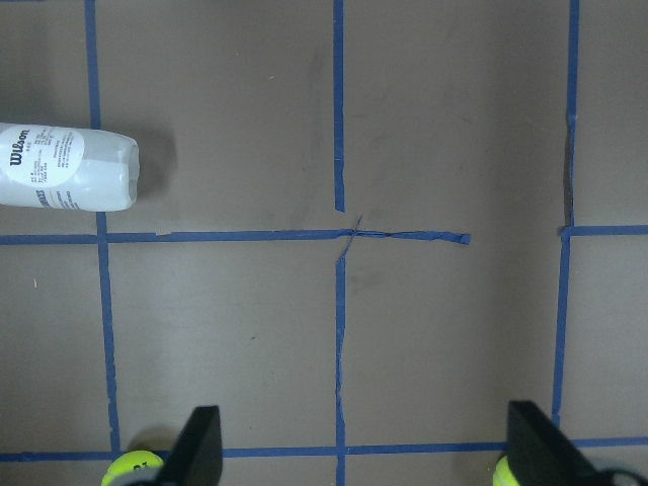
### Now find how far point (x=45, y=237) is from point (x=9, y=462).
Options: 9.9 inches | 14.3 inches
9.9 inches

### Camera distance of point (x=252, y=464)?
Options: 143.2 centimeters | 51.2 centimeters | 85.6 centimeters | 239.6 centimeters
51.2 centimeters

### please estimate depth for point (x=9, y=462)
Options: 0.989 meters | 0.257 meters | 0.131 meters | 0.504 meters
0.504 meters

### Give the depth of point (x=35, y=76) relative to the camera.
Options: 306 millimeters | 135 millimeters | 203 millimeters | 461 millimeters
461 millimeters

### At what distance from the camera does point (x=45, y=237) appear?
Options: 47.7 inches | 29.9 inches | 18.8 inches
18.8 inches

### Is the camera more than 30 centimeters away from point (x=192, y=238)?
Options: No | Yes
Yes

